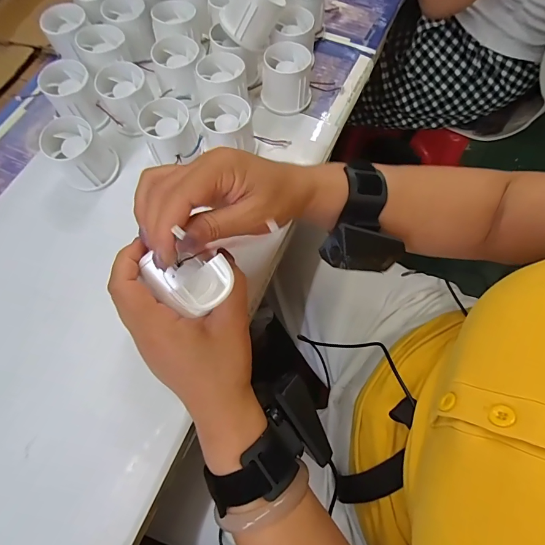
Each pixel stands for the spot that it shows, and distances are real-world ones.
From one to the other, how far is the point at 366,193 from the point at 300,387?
0.162m

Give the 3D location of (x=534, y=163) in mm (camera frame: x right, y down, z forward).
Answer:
(976, -406, 1297)

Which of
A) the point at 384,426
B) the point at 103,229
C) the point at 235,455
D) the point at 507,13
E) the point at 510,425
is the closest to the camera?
the point at 510,425

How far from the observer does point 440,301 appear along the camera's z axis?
450 mm

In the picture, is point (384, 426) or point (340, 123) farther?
point (340, 123)

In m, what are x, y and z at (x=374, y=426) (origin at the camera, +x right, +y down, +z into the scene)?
(0.096, 0.146, 0.330)

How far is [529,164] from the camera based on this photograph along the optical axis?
4.283 feet

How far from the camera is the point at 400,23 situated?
64.7 cm

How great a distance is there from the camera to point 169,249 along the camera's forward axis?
20.5cm

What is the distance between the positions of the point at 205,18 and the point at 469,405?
47.8 cm

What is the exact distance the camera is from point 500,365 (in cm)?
20.8

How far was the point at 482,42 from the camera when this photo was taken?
596 mm

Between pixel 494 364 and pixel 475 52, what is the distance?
2.061 feet

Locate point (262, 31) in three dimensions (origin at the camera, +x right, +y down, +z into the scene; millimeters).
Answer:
(-12, -288, 416)

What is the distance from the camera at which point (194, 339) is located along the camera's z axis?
228 mm

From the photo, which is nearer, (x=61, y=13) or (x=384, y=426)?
(x=384, y=426)

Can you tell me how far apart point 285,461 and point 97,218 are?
0.971ft

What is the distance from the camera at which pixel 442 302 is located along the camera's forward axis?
449 millimetres

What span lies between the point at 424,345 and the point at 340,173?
199mm

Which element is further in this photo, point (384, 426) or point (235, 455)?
point (384, 426)

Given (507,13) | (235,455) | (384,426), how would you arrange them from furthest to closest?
(507,13)
(384,426)
(235,455)

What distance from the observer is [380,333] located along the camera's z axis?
436 millimetres

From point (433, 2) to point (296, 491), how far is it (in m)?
0.608
